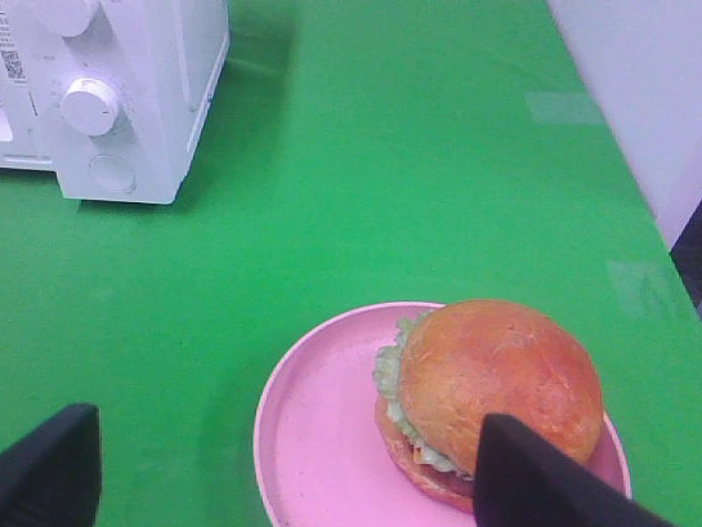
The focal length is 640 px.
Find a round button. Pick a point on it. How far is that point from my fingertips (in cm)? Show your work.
Where the fingertips would meet: pixel (296, 453), depth ≈ 12.0 cm
Round button: pixel (90, 108), depth ≈ 44.1 cm
Forward = object depth - fingertip depth = 44.1 - 12.0 = 32.1 cm
Right of the fingertips ≈ -14.0 cm
Down from the fingertips ≈ -15.2 cm
Distance = sqrt(forward^2 + right^2 + down^2) = sqrt(32.1^2 + (-14.0)^2 + (-15.2)^2) = 38.2 cm
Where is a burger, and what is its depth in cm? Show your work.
Location: (470, 360)
Edge pixels: (382, 439), (586, 352)
Size in pixels = sqrt((586 - 382)^2 + (439 - 352)^2) = 222 px
True size ≈ 11.4 cm
Distance from the camera = focal length * true size / size in pixels = 640 * 11.4 / 222 = 32.9 cm
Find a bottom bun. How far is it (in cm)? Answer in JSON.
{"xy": [399, 447], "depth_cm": 34.7}
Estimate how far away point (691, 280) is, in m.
0.52
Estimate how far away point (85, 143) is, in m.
0.48
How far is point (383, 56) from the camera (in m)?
0.71
